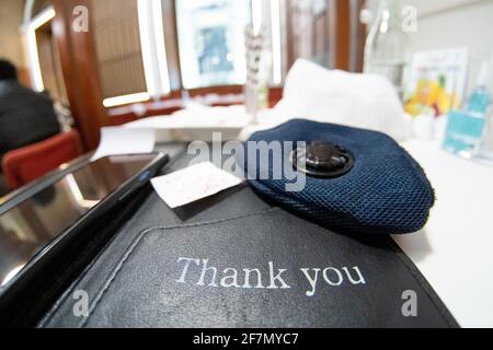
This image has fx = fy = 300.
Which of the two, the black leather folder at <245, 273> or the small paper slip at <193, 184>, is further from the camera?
The small paper slip.
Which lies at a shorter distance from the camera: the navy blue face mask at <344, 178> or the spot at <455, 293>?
The spot at <455, 293>.
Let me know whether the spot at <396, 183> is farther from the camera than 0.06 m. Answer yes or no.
Yes.
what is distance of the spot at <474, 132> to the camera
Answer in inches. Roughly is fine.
9 in.
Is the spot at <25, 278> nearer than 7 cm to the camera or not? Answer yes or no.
No.
